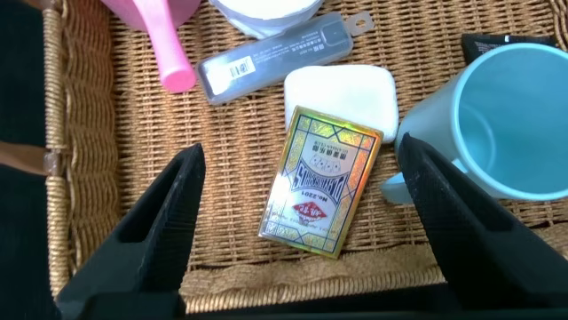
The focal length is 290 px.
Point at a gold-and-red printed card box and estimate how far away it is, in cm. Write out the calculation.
Pixel: (321, 181)
Edge pixels: (300, 248), (339, 118)
Size in the image = √((339 − 300)² + (248 − 118)²) = 136 px
Real size ≈ 10.0 cm
Distance = focal length × real size / size in the image = 290 × 10.0 / 136 = 21.3 cm
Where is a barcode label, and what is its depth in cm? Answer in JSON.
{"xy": [241, 68], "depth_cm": 22.8}
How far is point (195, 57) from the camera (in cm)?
24.9
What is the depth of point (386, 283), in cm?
16.8
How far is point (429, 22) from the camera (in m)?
0.247
